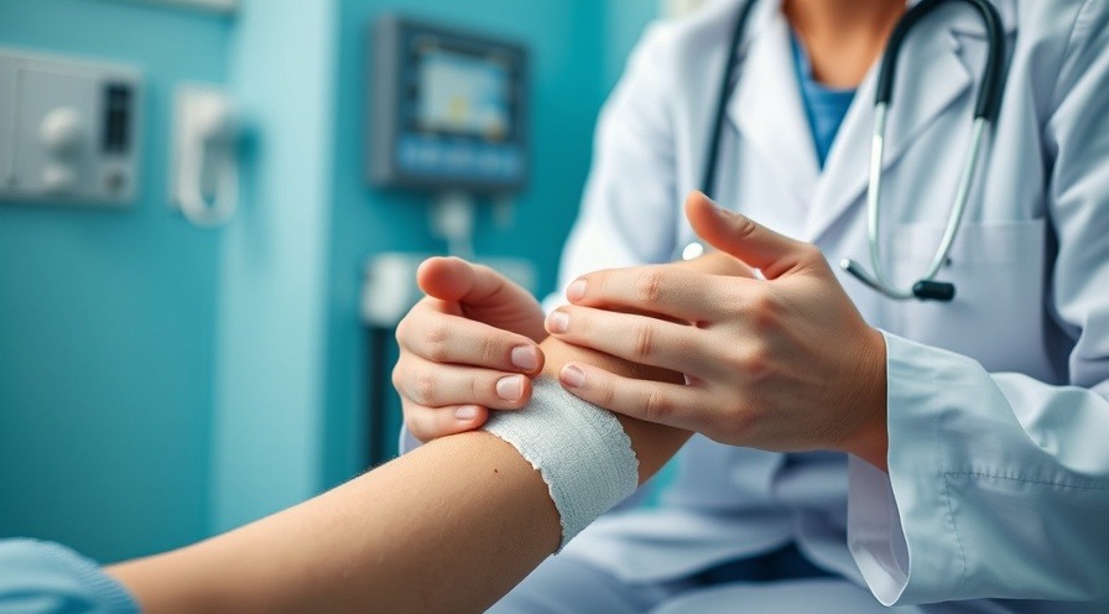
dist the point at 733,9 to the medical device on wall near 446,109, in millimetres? 721 millimetres
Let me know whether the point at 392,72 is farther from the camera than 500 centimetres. nope
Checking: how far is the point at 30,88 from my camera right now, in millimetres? 1985 millimetres
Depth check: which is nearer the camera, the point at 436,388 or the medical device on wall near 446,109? the point at 436,388
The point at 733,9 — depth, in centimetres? 156.8 centimetres
